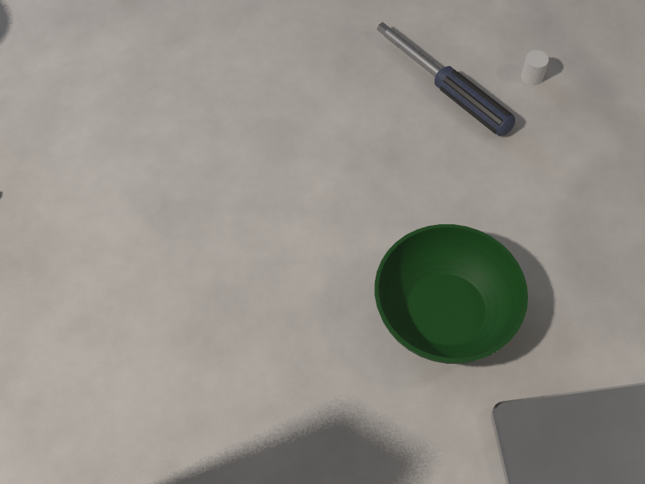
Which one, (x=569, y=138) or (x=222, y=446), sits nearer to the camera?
(x=222, y=446)

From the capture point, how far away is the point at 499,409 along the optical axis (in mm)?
614

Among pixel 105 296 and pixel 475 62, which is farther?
pixel 475 62

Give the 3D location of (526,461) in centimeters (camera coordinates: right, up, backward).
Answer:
(13.8, -14.8, -59.7)

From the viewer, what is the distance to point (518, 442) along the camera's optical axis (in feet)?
1.978

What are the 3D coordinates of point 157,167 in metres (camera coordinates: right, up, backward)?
(-0.137, 0.062, -0.732)

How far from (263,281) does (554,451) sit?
9.65 inches

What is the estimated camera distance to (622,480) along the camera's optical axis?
589 mm

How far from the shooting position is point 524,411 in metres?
0.613

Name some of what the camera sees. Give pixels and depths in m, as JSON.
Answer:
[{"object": "screwdriver", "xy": [457, 87], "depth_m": 0.741}]

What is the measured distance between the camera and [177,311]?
668 mm

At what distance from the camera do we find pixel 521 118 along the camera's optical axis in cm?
75.0

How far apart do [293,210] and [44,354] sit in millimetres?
219

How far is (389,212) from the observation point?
2.319 feet

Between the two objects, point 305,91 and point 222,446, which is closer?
point 222,446

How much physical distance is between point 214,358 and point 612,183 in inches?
13.72

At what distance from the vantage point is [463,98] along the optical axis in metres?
0.740

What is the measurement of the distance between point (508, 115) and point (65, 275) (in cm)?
37.7
